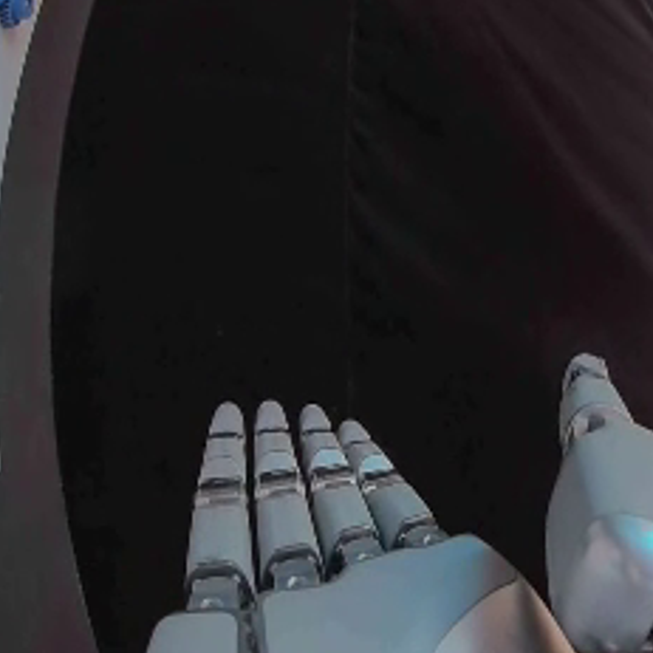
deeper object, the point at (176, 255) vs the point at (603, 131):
The point at (603, 131).
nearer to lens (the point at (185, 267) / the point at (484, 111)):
The point at (185, 267).
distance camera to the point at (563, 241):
69.3 cm.
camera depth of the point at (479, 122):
65.5 cm.
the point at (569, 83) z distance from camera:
71.9 cm.
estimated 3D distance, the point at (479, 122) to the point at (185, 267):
55.9 cm.
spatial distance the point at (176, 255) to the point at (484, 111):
59.0 cm.
